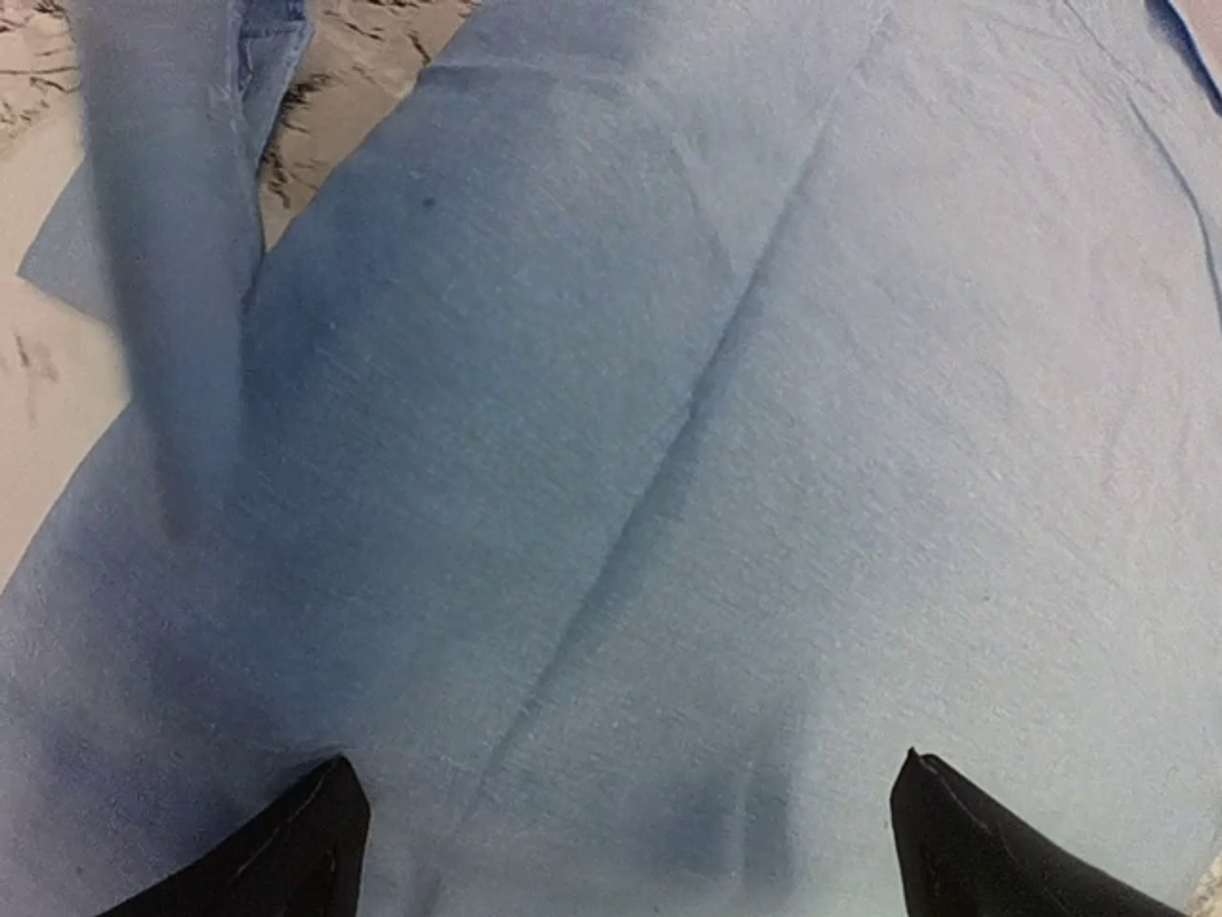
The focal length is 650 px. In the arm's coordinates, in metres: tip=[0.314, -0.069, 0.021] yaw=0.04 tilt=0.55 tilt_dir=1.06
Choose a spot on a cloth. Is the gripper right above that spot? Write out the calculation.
Cloth: pixel (732, 430)
Spot straight below the gripper: (605, 772)
Gap right in the image ≈ 0.025 m
Gap up in the image ≈ 0.061 m
Image right, in the arm's axes = (cos(yaw), sin(yaw)) = (cos(0.04), sin(0.04)) = (0.999, 0.040)
Image up, in the arm's axes = (-sin(yaw), cos(yaw)) = (-0.040, 0.999)
Move = gap right · image right + gap up · image up = 0.025 · (0.999, 0.040) + 0.061 · (-0.040, 0.999) = (0.023, 0.062) m
New position = tip + move = (0.314, -0.069) + (0.023, 0.062) = (0.337, -0.007) m
Length of the move = √(0.023² + 0.062²) = 0.066 m
Lined up (within 0.02 m)? 0.066 ≥ 0.02, so no
